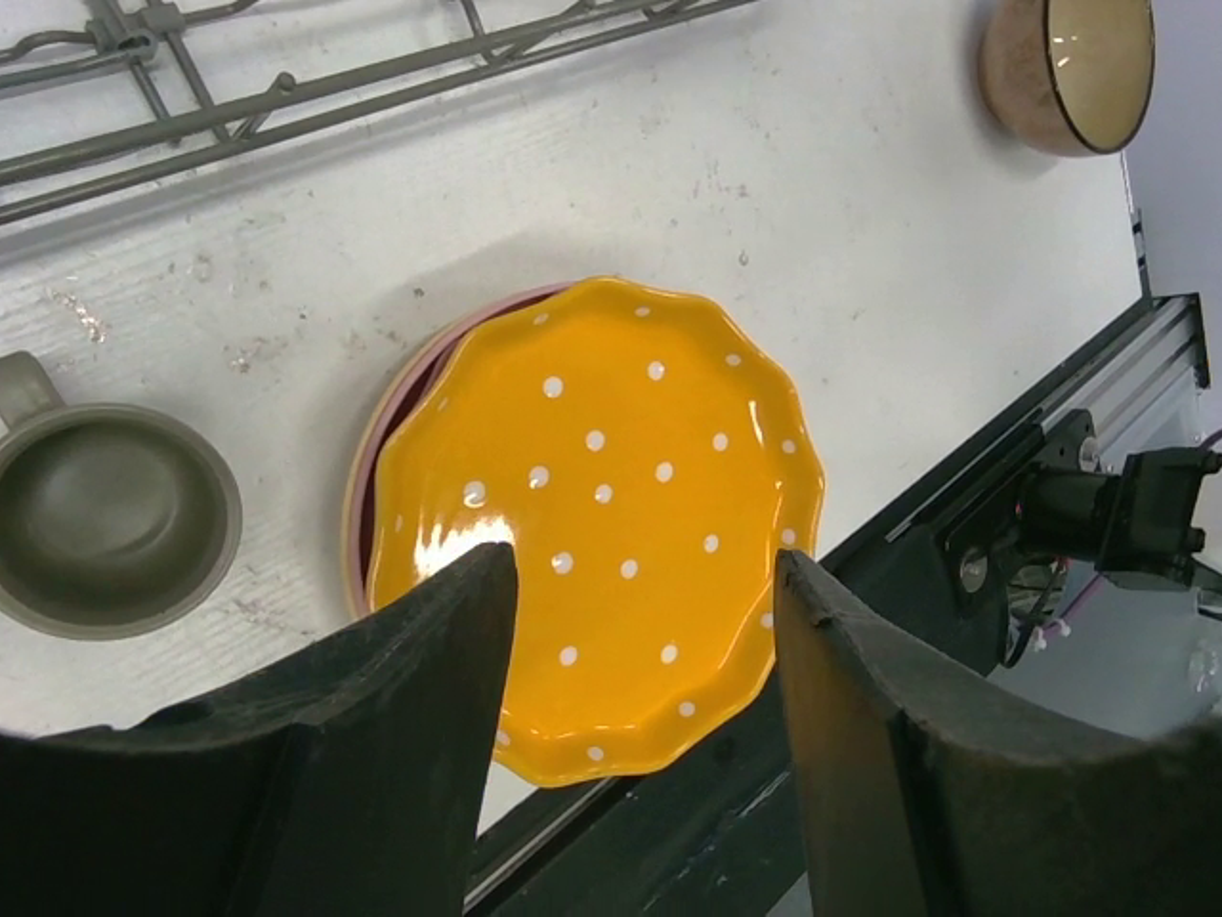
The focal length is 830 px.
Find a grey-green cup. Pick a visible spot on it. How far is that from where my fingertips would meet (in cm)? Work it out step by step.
Where the fingertips would meet: at (643, 562), depth ≈ 14.9 cm
Grey-green cup: at (100, 516), depth ≈ 26.4 cm
Ahead = object depth − fingertip depth = 26.4 − 14.9 = 11.5 cm
Right of the fingertips ≈ -18.0 cm
Down from the fingertips ≈ -0.1 cm
Distance = √(ahead² + right² + down²) = √(11.5² + (-18.0)² + (-0.1)²) = 21.4 cm
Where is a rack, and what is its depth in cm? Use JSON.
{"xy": [20, 186], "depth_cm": 25.2}
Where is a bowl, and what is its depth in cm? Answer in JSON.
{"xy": [1100, 67], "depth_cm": 52.9}
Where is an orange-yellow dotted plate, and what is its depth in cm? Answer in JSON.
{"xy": [600, 444], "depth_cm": 32.6}
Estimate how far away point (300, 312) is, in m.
0.303
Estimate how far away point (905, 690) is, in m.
0.082
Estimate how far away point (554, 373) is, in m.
0.312
